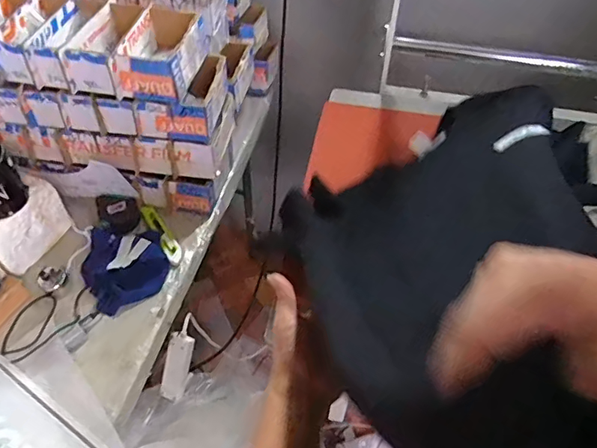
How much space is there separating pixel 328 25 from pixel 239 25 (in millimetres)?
273

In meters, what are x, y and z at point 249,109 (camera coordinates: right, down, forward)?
(-0.124, -0.293, 1.229)

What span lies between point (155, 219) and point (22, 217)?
0.726 feet

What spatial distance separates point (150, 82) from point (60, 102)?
0.605ft

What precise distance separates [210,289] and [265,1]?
0.974 metres

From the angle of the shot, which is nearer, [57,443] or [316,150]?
[57,443]

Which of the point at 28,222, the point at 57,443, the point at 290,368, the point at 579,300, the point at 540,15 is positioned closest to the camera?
the point at 579,300

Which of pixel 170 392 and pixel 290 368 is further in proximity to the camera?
pixel 170 392

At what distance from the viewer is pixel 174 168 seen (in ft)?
2.907

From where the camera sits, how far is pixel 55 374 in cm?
71.1

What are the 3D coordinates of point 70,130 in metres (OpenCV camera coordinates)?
(-0.401, -0.164, 0.852)

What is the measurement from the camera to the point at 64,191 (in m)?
0.932

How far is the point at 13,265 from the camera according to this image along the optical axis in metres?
0.813

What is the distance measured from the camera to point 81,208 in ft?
3.045

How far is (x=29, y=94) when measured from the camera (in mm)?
799

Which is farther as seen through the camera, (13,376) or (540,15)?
(540,15)

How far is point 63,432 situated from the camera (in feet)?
2.200

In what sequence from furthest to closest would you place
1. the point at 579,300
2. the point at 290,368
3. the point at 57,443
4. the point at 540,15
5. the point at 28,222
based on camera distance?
the point at 540,15 → the point at 28,222 → the point at 57,443 → the point at 290,368 → the point at 579,300

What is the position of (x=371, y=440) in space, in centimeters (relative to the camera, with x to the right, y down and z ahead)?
(7.4, 21.9, 48.6)

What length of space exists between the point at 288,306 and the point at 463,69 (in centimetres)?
81.7

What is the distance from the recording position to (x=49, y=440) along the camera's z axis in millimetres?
659

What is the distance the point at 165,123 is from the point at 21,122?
0.865 ft

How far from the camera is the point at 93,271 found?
816 mm
